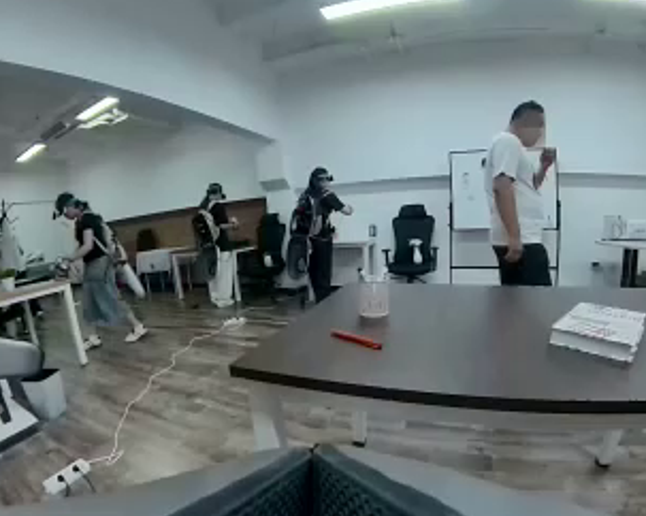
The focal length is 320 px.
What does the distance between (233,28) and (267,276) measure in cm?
308.0

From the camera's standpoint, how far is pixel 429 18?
309.1 cm

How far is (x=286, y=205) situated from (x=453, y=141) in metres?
2.279

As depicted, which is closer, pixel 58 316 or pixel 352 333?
pixel 352 333

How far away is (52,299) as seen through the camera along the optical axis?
4.988m

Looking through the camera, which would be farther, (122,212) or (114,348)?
(122,212)

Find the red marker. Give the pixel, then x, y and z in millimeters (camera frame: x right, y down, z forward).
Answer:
(359, 340), at (78, 175, 668)

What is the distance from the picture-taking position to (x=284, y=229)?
4315mm

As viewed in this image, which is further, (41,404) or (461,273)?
(461,273)

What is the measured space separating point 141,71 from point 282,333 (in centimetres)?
258.7

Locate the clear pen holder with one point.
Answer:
[372, 299]

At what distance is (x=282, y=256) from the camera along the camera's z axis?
14.020 ft

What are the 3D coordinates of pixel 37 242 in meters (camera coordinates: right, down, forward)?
(-5.801, -0.441, 5.282)

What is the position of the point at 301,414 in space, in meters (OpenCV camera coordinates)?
(-0.114, 0.841, 1.605)

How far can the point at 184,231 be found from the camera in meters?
5.163

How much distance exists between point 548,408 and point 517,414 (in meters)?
0.049

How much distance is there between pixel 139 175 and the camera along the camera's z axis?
531.3cm

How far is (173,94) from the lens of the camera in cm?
253.0

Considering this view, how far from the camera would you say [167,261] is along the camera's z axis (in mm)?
4890
